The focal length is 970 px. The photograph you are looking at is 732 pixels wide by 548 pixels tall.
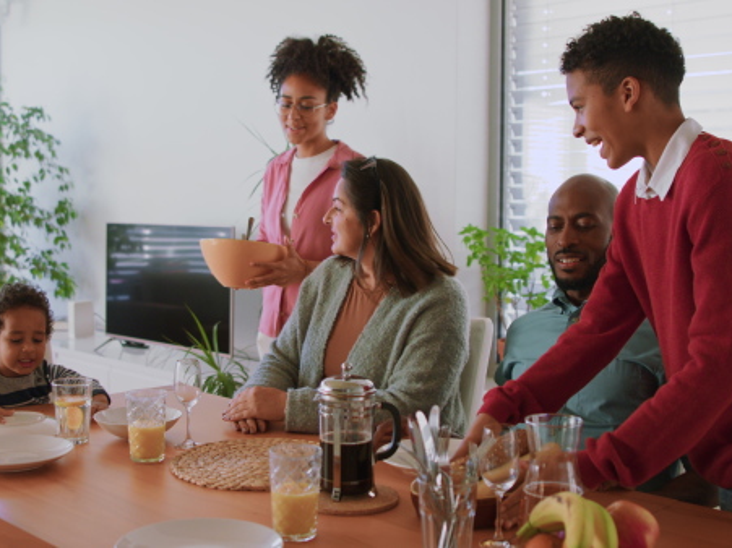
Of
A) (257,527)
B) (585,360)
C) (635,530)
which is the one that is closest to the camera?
(635,530)

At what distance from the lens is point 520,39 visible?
3.57 meters

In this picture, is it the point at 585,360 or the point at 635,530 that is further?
the point at 585,360

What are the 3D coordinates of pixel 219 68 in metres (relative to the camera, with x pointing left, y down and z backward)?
(0.68, -0.96, -4.51)

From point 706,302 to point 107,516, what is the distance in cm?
94

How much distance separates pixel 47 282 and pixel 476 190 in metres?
3.28

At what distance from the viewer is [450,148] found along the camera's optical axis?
354 centimetres

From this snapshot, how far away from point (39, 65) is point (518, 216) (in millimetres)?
3512

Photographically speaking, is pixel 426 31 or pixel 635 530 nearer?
pixel 635 530

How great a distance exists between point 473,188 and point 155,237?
175 cm

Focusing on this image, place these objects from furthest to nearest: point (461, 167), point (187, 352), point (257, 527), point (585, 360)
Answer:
point (187, 352), point (461, 167), point (585, 360), point (257, 527)

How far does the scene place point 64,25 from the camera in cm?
552

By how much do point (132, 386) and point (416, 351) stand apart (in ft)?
8.49

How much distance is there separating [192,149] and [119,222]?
72 centimetres

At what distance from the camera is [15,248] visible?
552cm

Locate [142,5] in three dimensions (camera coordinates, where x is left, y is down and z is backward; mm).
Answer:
(1146, -1375, -4926)

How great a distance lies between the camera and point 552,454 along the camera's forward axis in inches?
48.2

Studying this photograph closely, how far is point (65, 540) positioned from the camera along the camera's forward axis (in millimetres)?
1359

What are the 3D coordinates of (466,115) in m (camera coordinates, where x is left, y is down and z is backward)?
(-0.37, -0.58, -3.56)

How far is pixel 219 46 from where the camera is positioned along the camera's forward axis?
450 centimetres

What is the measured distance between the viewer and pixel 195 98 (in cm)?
464

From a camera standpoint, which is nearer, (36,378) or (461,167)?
(36,378)

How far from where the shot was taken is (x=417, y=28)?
363cm
